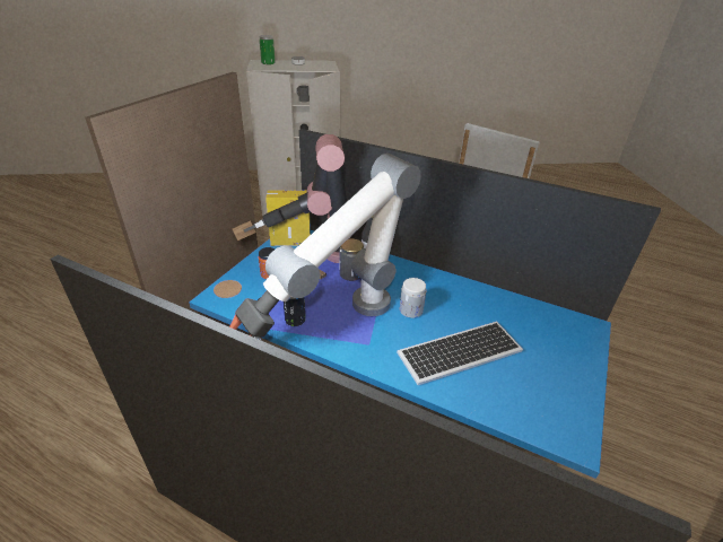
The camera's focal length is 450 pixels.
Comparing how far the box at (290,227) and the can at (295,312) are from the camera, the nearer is the can.
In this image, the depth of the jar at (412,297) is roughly 5 feet.
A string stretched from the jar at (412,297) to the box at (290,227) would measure 2 feet.
